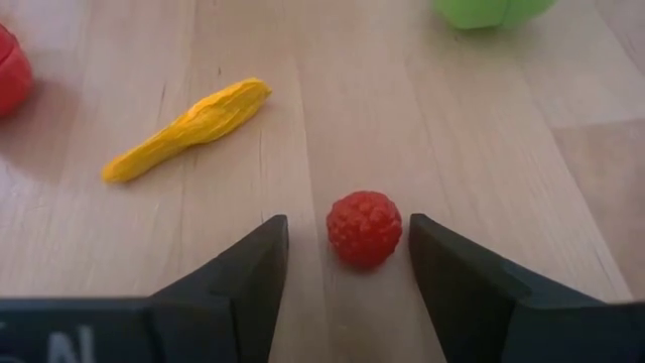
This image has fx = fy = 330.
**tool tip to the small red raspberry, in tool frame
Reply in plain English.**
0.2 cm to the right, 0.7 cm up and 0.9 cm back, relative to the hand.

